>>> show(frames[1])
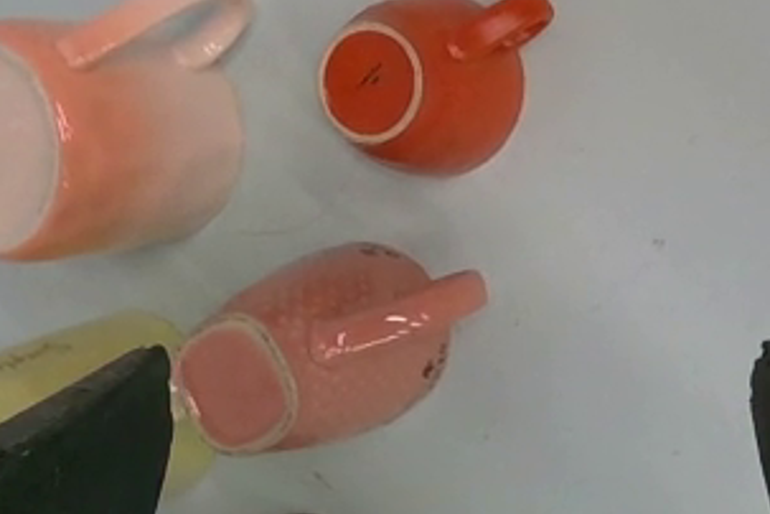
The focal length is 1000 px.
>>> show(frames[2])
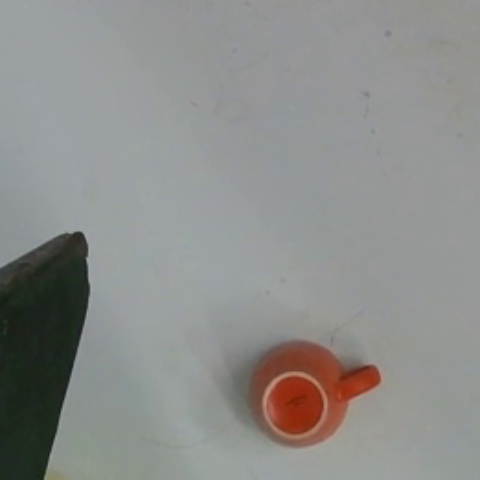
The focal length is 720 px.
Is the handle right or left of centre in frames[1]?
Right.
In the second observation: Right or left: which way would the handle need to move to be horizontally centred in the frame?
Left.
